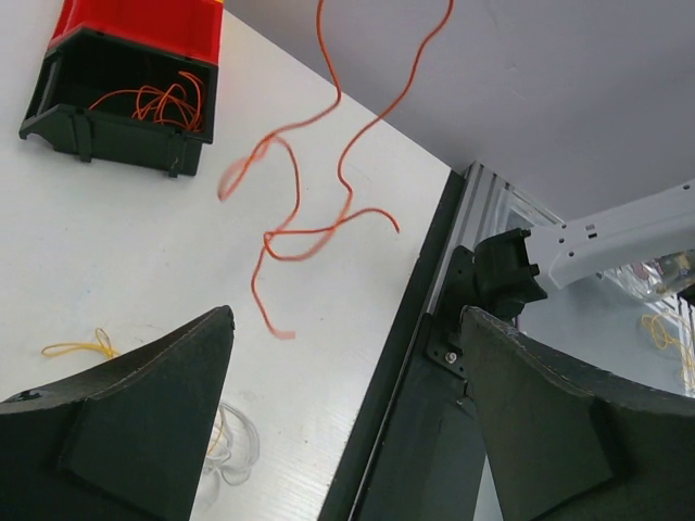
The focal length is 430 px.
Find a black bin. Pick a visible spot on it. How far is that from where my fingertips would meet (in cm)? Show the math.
Where the fingertips would meet: pixel (345, 316), depth ≈ 14.9 cm
Black bin: pixel (95, 64), depth ≈ 47.2 cm
Forward = object depth - fingertip depth = 47.2 - 14.9 = 32.3 cm
Right of the fingertips ≈ -28.4 cm
Down from the fingertips ≈ -24.4 cm
Distance = sqrt(forward^2 + right^2 + down^2) = sqrt(32.3^2 + (-28.4)^2 + (-24.4)^2) = 49.4 cm
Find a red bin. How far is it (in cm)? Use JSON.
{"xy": [185, 27], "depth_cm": 55.5}
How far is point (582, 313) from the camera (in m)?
0.706
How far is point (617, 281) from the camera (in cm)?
78.8
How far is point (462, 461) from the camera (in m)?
0.490
